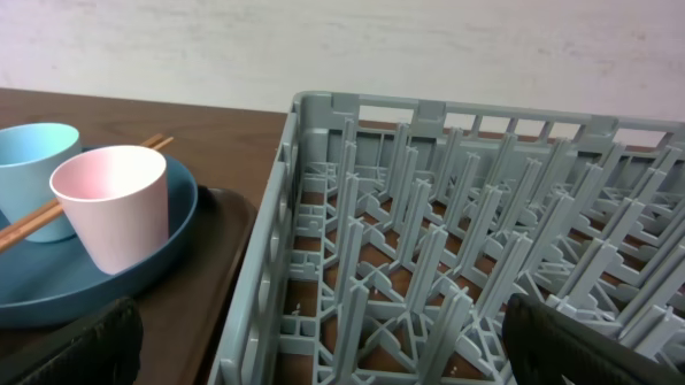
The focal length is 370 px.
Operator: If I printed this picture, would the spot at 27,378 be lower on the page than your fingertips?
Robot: yes
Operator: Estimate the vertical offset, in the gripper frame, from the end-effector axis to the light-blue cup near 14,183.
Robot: down 36 mm
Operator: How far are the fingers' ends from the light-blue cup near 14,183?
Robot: 283 mm
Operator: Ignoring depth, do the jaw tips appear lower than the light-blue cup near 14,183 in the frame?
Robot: yes
